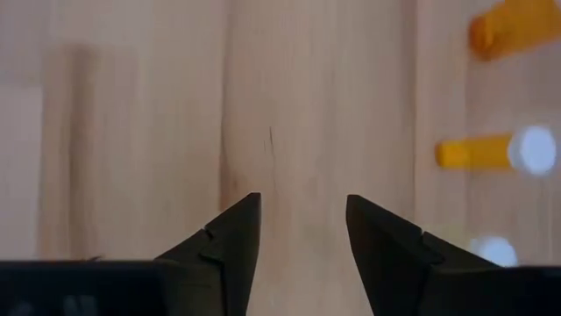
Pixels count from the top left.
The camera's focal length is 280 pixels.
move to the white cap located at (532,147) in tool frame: 5.2 inches to the right; 0.3 inches up; 2.2 inches forward
